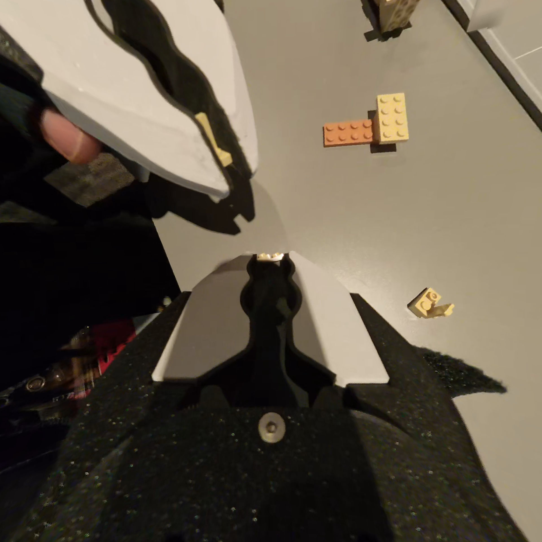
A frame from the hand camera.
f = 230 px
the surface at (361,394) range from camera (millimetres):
60
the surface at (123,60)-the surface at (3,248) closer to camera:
surface at (123,60)
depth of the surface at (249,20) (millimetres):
181
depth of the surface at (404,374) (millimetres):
65
